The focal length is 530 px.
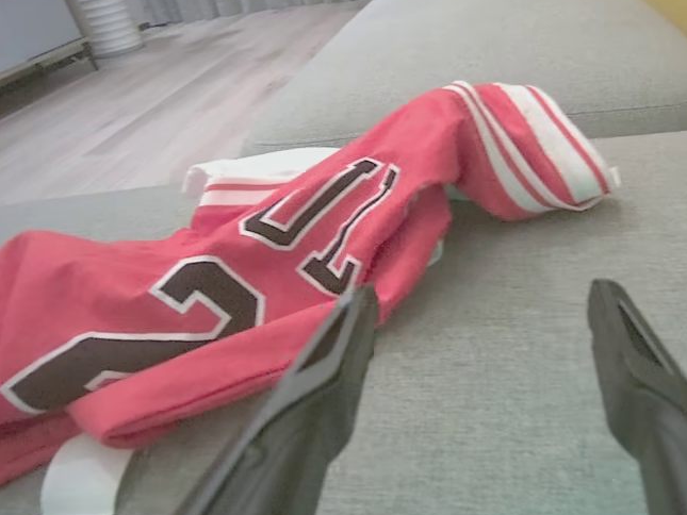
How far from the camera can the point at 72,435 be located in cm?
21.0

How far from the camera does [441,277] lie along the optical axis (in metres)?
0.234

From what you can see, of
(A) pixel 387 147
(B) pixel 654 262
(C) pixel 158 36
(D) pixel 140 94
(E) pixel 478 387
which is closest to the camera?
(E) pixel 478 387

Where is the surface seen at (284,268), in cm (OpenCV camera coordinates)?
(-2.2, 0.5, 22.3)

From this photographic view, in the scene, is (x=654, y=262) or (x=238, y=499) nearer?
(x=238, y=499)

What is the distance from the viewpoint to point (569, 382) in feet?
0.558

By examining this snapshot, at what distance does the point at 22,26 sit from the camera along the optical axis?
101.04 inches

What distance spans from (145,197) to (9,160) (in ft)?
5.995

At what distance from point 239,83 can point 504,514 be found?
2212 millimetres

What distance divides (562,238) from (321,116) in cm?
39.6

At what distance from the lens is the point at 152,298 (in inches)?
8.11

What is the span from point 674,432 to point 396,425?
0.399ft

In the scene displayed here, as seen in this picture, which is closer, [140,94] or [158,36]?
[140,94]

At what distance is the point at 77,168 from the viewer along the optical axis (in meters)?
1.737

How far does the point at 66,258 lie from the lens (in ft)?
0.731

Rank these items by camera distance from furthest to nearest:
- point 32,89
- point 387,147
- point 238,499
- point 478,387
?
point 32,89 → point 387,147 → point 478,387 → point 238,499

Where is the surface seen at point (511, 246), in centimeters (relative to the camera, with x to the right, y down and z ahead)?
(7.9, -0.5, 24.1)

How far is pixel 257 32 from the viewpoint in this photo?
302.2cm

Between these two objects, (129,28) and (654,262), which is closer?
(654,262)

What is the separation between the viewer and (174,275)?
0.687 feet

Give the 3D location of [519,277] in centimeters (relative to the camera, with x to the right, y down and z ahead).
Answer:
(7.6, 0.9, 22.1)

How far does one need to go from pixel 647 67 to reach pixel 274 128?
40.2cm

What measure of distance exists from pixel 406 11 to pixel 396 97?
1.173 feet
